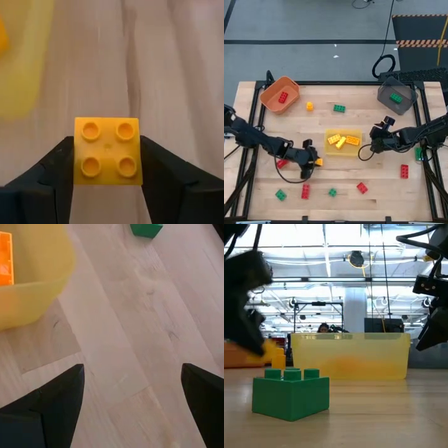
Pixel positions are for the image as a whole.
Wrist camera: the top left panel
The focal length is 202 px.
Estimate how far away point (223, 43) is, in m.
0.193
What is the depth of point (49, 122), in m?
0.148
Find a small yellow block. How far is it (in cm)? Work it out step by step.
Pixel: (107, 151)
Edges: (108, 184), (109, 118)
Apparent size = sqrt((109 - 108)^2 + (184 - 118)^2) = 66 px
Physical size: about 3.1 cm
Depth = focal length * physical size / apparent size = 202 * 3.1 / 66 = 9.5 cm
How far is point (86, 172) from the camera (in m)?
0.090
